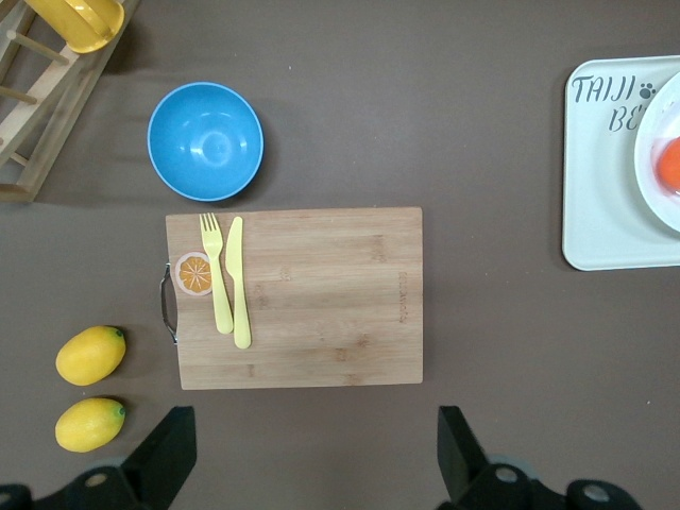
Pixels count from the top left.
the wooden cutting board at column 319, row 303 distance to camera = 544 mm
measured distance the yellow fork at column 219, row 279 to the surface at column 41, row 373 = 293 mm
camera range to the yellow fork at column 219, row 279 = 534 mm
distance camera to the blue bowl at column 206, row 140 = 515 mm
lens-to-surface at column 41, row 373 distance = 569 mm
